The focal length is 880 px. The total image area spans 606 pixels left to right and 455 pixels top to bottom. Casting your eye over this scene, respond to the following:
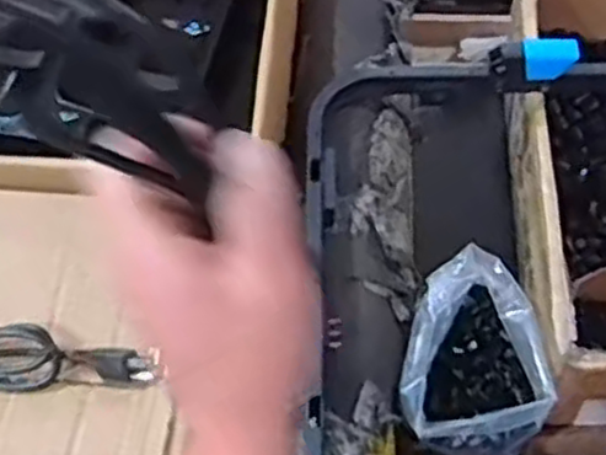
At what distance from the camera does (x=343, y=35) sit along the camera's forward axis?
974mm

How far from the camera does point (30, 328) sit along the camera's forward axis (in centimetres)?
74.5

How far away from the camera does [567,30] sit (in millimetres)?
1117

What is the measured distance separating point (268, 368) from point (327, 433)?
358mm

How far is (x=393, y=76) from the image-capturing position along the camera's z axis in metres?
0.88

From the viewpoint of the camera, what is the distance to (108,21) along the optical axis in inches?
40.68

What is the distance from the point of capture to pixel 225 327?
0.38m

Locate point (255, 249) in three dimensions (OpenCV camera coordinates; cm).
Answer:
(-1.9, 0.9, 38.1)

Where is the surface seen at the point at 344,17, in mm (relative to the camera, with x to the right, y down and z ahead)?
(50, -233, 986)

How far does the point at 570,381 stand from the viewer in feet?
2.56

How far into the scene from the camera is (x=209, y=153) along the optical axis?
0.38 m

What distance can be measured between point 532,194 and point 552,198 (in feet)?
0.14

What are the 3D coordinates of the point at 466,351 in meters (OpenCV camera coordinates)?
(0.166, 0.124, 0.871)

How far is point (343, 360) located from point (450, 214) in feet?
1.06

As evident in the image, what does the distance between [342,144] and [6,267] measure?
323 mm

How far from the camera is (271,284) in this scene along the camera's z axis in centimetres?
38.3
